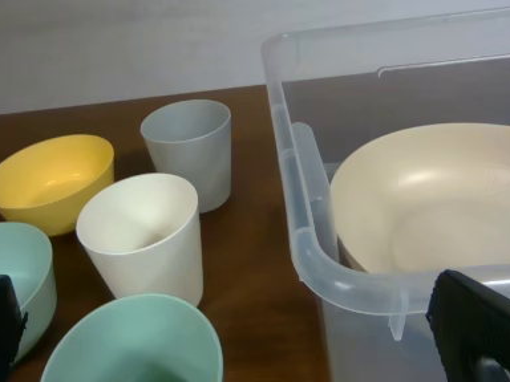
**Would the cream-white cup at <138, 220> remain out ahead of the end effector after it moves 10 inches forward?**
No.

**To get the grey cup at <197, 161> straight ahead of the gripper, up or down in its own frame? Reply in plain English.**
In the gripper frame, pointing straight at the grey cup at <197, 161> requires the gripper to move down.

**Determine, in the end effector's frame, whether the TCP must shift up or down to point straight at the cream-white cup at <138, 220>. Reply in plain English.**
For pointing at the cream-white cup at <138, 220>, the required vertical shift in the gripper frame is down.

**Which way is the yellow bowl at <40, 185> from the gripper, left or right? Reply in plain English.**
With the gripper as reference, the yellow bowl at <40, 185> sits to the left.

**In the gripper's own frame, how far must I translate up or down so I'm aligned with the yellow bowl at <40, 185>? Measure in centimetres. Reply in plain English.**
In the gripper frame, the vertical correction needed to align with the yellow bowl at <40, 185> is 16 centimetres down.

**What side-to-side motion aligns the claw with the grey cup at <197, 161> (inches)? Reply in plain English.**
The off-center distance of the grey cup at <197, 161> from the gripper centerline is 1 inch left.

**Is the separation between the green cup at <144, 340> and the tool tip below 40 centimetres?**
Yes.

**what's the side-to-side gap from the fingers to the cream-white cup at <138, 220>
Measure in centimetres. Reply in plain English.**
The left/right displacement of the cream-white cup at <138, 220> relative to the tool tip is 7 centimetres left.

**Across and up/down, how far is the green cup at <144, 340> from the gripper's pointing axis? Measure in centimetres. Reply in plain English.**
To line the gripper up with the green cup at <144, 340> in its own frame, it should move 4 centimetres left and 11 centimetres down.

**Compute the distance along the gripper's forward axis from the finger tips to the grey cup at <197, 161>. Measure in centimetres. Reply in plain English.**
Along the tool axis, the grey cup at <197, 161> sits beyond the tool tip by 24 centimetres.

